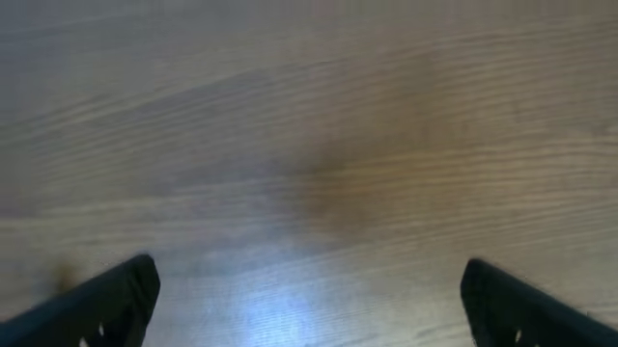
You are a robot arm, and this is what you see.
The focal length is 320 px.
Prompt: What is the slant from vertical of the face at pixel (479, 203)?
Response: ~90°

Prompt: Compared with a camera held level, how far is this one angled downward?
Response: ~75°

